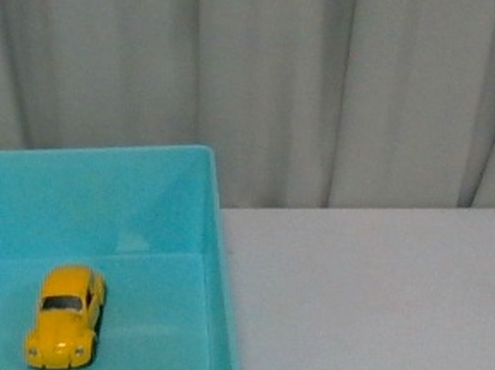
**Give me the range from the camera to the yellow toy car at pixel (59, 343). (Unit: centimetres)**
45.8 centimetres

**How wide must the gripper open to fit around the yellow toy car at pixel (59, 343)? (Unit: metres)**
0.042 metres

